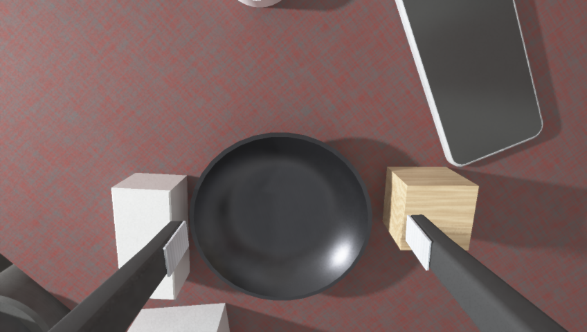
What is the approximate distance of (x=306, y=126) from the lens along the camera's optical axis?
0.781 feet

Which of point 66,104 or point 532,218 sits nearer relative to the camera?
point 66,104

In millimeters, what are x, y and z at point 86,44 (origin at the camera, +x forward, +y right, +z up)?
(223, -141, 83)

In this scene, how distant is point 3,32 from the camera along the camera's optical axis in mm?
220

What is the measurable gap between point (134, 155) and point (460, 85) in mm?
238

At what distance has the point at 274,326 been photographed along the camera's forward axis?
11.15 inches

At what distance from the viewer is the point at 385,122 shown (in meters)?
0.238

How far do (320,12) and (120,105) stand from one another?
0.154 metres

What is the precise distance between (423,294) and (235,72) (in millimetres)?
234

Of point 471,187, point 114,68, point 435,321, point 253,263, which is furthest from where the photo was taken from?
point 435,321

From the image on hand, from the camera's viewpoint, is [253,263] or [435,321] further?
[435,321]

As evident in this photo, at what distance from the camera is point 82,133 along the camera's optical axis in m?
0.239

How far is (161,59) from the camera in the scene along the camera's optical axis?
0.740ft

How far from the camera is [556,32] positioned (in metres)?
0.222

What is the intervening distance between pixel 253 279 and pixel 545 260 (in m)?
0.238

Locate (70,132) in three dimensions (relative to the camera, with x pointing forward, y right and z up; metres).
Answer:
(0.238, -0.162, 0.024)

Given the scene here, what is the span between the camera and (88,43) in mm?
223
